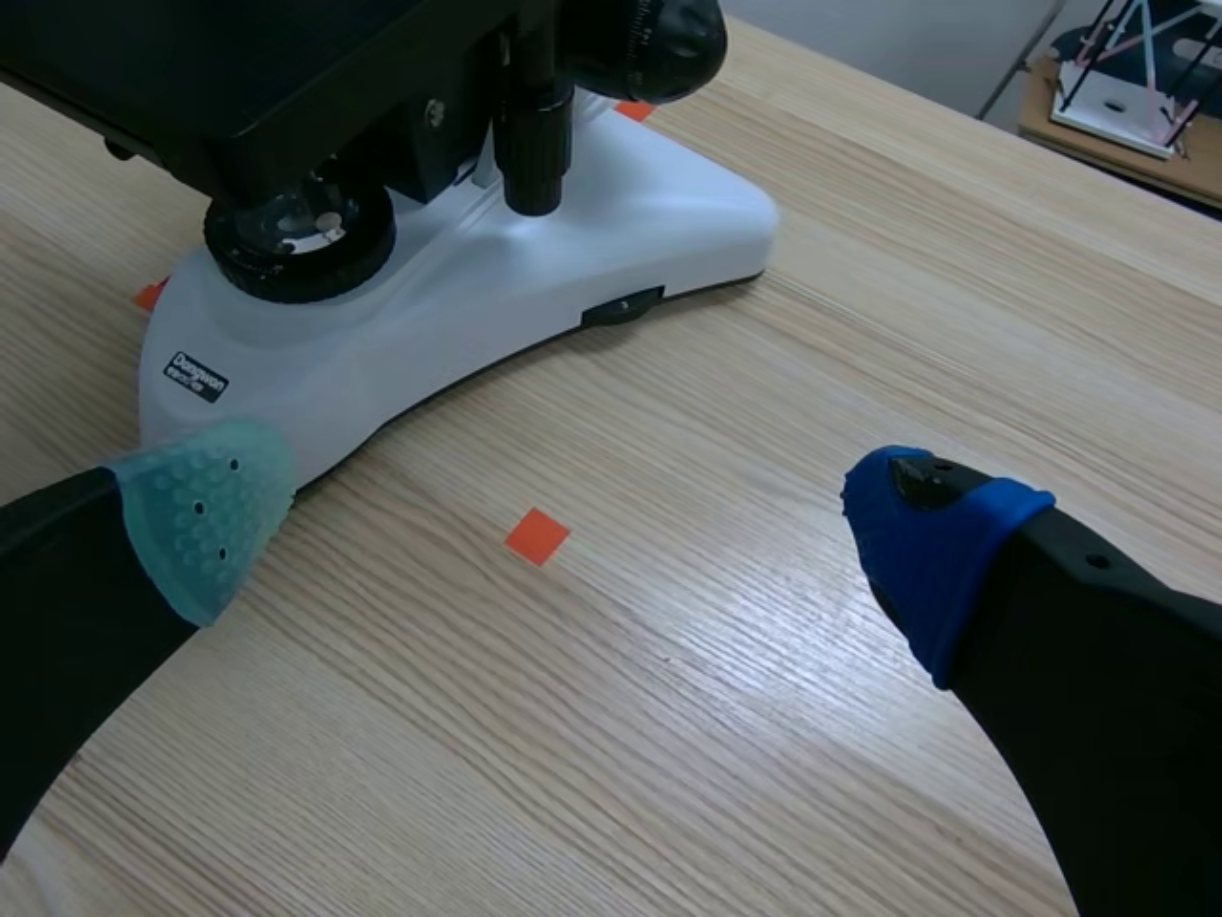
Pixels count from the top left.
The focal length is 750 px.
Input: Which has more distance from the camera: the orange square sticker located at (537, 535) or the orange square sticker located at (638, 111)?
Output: It's the orange square sticker located at (638, 111).
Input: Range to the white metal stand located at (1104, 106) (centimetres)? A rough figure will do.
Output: Approximately 99 centimeters.
